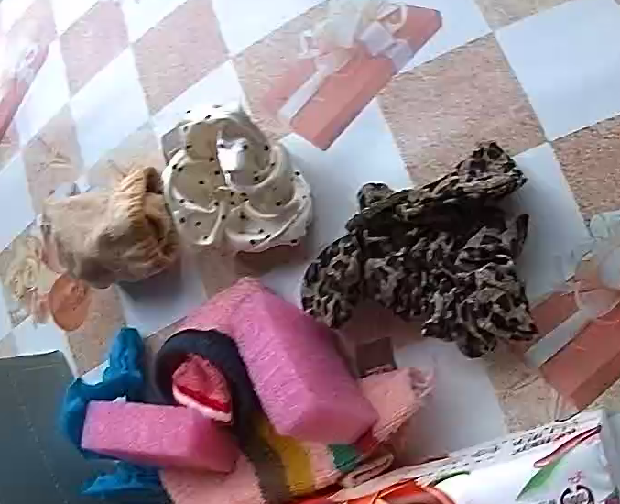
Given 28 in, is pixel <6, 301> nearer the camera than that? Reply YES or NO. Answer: YES
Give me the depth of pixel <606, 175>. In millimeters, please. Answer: Roughly 221 mm from the viewpoint.
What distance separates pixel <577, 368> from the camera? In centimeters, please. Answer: Around 22.4 cm.
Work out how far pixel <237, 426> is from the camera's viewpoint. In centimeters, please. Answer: It's 27.6 cm away.
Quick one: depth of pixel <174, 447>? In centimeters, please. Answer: About 23.9 cm.
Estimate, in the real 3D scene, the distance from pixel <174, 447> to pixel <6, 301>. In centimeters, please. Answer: Somewhere around 25.8 cm.
